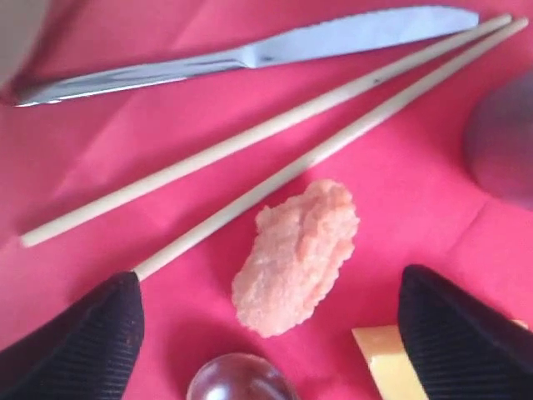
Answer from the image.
Work out how much the end effector should move sideways and vertically to point at the cloth located at <69, 152>. Answer in a sentence.
The end effector points straight at the cloth located at <69, 152> after shifting 91 millimetres left and 20 millimetres up.
Find the depth of the cloth located at <69, 152>. Answer in a sentence.
From the lens, the cloth located at <69, 152> is about 193 millimetres away.
